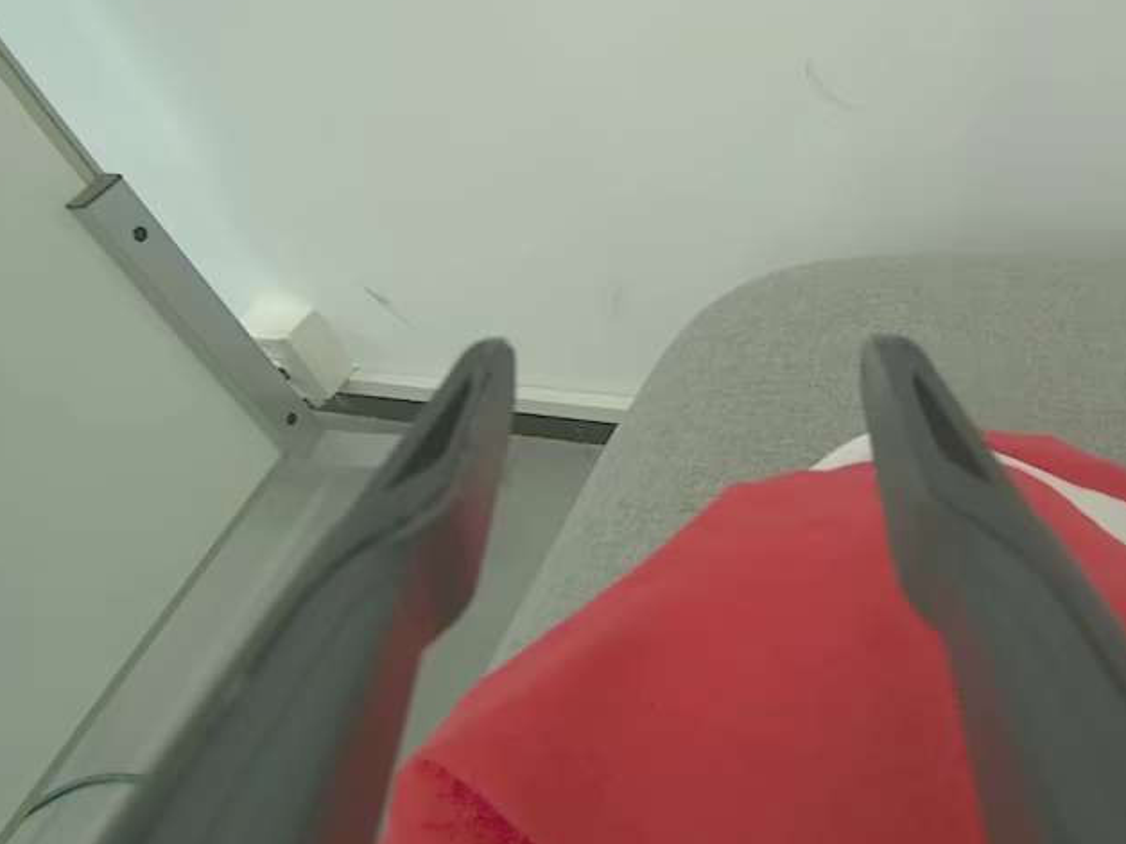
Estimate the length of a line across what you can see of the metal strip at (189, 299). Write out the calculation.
Physical size: about 31.8 cm
Edges: (90, 186), (314, 443)
Apparent size = sqrt((314 - 90)^2 + (443 - 186)^2) = 341 px
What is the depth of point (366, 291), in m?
0.781
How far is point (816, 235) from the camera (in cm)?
57.1
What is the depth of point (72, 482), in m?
0.680
